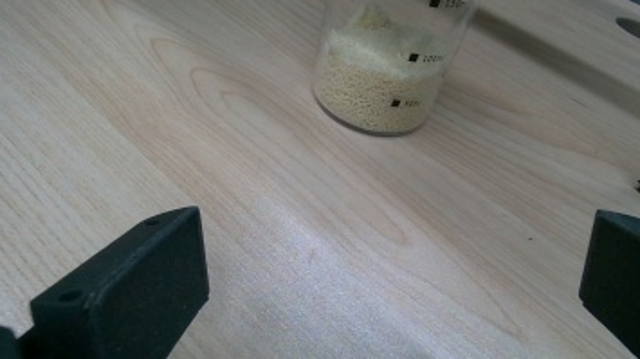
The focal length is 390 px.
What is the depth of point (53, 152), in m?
0.133
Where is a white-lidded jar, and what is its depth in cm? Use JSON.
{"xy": [397, 17], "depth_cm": 13.9}
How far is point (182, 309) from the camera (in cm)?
7.8
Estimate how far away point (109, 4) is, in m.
0.198
